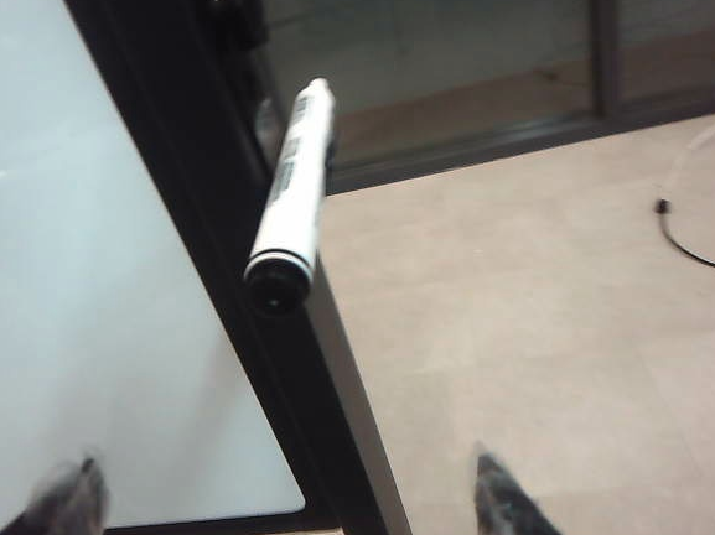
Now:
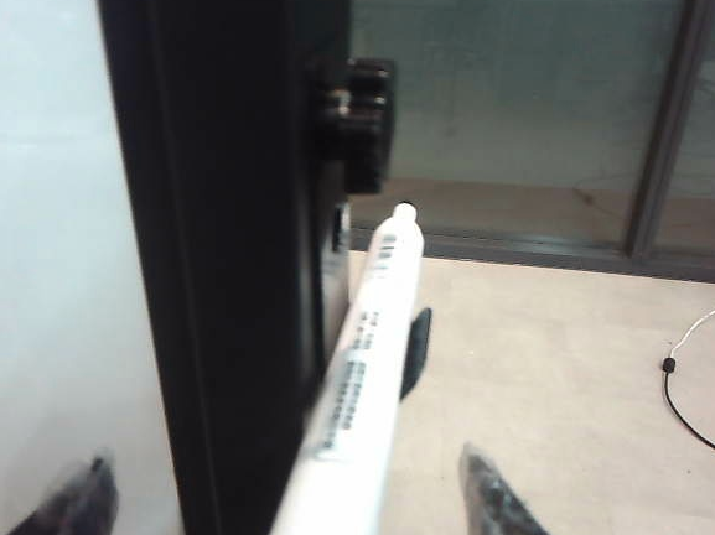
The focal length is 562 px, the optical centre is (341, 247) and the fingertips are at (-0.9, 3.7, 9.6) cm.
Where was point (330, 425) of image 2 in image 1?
[276, 191]
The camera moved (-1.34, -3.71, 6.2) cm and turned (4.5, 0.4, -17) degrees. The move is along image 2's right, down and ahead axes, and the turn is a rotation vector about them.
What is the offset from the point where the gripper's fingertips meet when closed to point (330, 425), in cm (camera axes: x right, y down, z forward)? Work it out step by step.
Match in image 1: (276, 191)
Lens distortion: small
Without the rotation = (276, 191) rotated by (-4.5, -0.4, 17) degrees = (285, 218)
Disparity in y = 218 - 425 = -207 px
Pixels from centre = 218 - 247 = -29 px
Depth = (focal length * move down - pixels from centre * move ahead) / disparity = (562 * (-3.71) - (-29) * 6.2) / (-207) = (-2085.02 - (-179.8)) / (-207) = -1905.22 / (-207) = 9.2 cm
Right of the camera = (x - centre x) * depth / focal length = (330 - 341) * 9.2 / 562 = -0.2 cm
Down from the camera = (y - centre y) * depth / focal length = (425 - 247) * 9.2 / 562 = 2.9 cm
Offset = (right, down, depth) - fingertips = (-0.2, 2.9, 9.2) - (-0.9, 3.7, 9.6) = (0.7, -0.8, -0.4) cm
Would the fingertips close on that exact spot? yes
